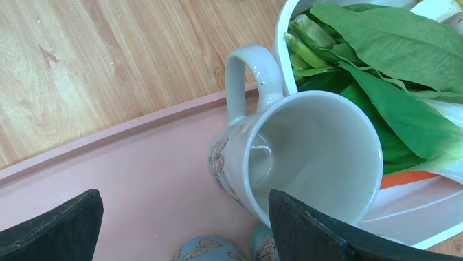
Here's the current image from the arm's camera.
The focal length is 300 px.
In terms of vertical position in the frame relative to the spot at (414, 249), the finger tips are further up.
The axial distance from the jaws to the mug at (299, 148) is 3.9 in.
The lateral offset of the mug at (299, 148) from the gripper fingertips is 4.2 in right.
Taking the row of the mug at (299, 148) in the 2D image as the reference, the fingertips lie below it.
